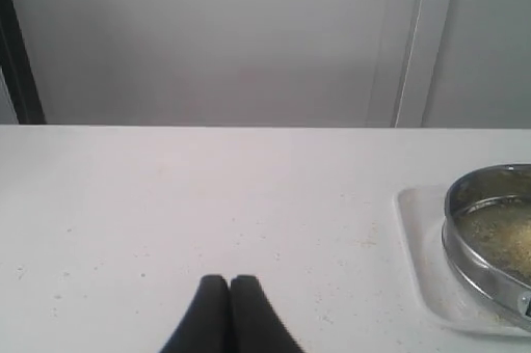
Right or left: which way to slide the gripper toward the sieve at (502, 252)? right
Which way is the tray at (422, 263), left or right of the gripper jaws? right
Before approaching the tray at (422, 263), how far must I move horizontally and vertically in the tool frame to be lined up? right 19.2 cm, then down 18.0 cm
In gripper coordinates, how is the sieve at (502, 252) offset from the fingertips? right 25.9 cm, then down 16.3 cm, then forward 32.2 cm
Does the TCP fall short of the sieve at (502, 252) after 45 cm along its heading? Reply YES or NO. NO
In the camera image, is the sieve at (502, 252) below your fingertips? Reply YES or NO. NO
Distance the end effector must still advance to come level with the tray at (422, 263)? 33.3 cm
